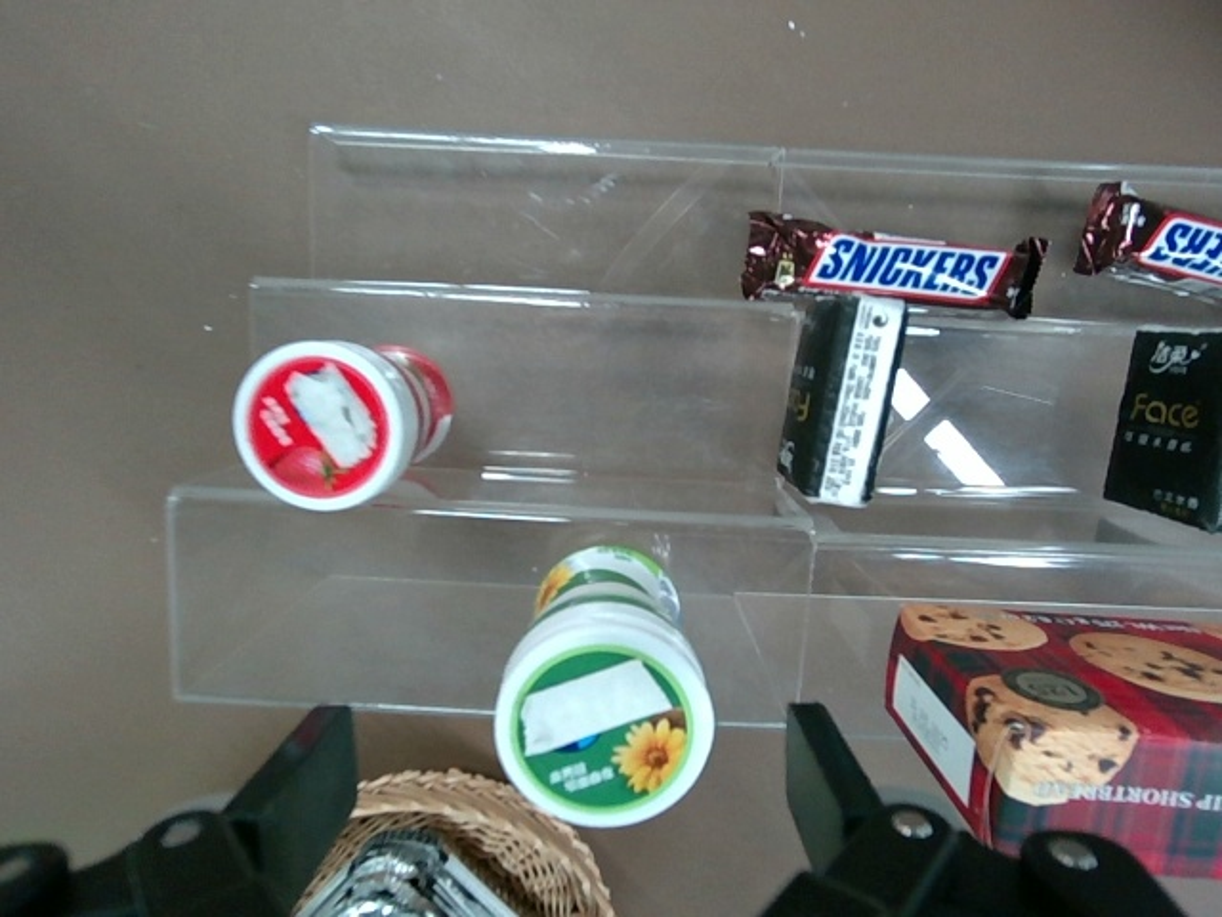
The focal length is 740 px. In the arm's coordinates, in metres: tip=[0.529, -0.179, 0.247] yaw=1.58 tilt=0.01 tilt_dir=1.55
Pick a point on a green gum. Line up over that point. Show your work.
Green gum: at (606, 709)
Where the gripper would land: (579, 662)
Error right in the picture ≈ 0.006 m
Error up in the picture ≈ -0.012 m
Picture right, in the arm's axes = (cos(yaw), sin(yaw)) = (cos(1.58), sin(1.58)) = (-0.009, 1.000)
Picture up, in the arm's axes = (-sin(yaw), cos(yaw)) = (-1.000, -0.009)
Move = error right * picture right + error up * picture up = 0.006 * (-0.009, 1.000) + (-0.012) * (-1.000, -0.009) = (0.012, 0.006) m
Goal = tip + move = (0.529, -0.179) + (0.012, 0.006) = (0.541, -0.173) m
Distance to move = sqrt(0.012^2 + 0.006^2) = 0.013 m
Lined up to begin with (within 0.02 m)? 0.013 < 0.02, so yes
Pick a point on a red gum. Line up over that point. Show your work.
Red gum: at (325, 423)
Where the gripper would land: (579, 662)
Error right in the picture ≈ -0.082 m
Error up in the picture ≈ 0.056 m
Picture right, in the arm's axes = (cos(yaw), sin(yaw)) = (cos(1.58), sin(1.58)) = (-0.009, 1.000)
Picture up, in the arm's axes = (-sin(yaw), cos(yaw)) = (-1.000, -0.009)
Move = error right * picture right + error up * picture up = -0.082 * (-0.009, 1.000) + 0.056 * (-1.000, -0.009) = (-0.055, -0.083) m
Goal = tip + move = (0.529, -0.179) + (-0.055, -0.083) = (0.474, -0.262) m
Distance to move = sqrt((-0.055)^2 + (-0.083)^2) = 0.100 m
Lined up to begin with (within 0.02 m)? 0.100 >= 0.02, so no
